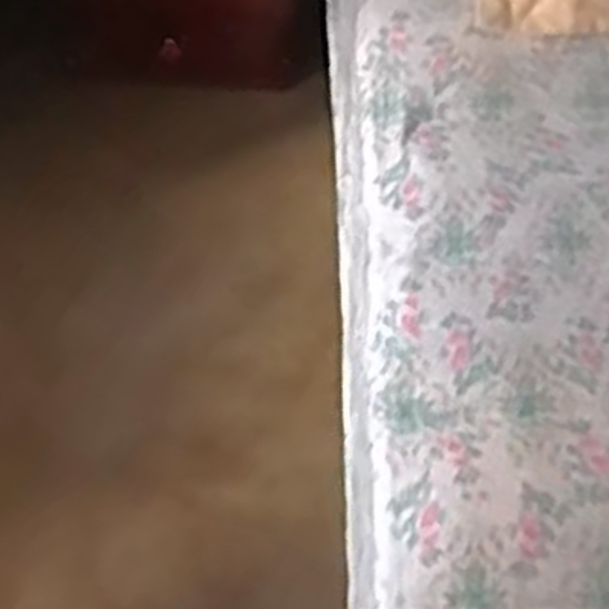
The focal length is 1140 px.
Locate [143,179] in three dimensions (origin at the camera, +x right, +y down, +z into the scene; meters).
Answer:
(-0.223, -0.172, 1.563)

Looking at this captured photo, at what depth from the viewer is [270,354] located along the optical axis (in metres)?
1.499

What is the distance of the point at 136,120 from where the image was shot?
155.7cm

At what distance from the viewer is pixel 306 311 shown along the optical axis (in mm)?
1504

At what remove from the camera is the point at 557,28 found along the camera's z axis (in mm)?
1132

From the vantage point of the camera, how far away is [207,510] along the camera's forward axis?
56.09 inches

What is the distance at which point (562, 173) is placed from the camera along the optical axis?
3.499 ft

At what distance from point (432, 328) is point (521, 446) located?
12.1 cm

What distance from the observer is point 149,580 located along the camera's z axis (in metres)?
1.382

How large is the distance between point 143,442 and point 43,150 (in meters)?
0.417

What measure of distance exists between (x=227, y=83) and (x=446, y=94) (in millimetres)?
535

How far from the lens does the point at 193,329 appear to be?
152.3 centimetres

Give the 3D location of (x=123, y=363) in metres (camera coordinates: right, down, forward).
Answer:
(-0.240, 0.077, 1.514)

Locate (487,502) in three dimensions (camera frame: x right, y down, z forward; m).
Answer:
(0.140, 0.151, 0.928)

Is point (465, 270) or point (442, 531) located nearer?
point (442, 531)

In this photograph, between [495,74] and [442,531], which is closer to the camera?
[442,531]

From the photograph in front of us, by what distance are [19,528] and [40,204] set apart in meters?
0.428

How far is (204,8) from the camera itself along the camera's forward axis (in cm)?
150.6

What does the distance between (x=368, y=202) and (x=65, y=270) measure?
1.965ft

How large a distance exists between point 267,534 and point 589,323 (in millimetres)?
547

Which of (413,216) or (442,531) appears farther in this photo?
(413,216)
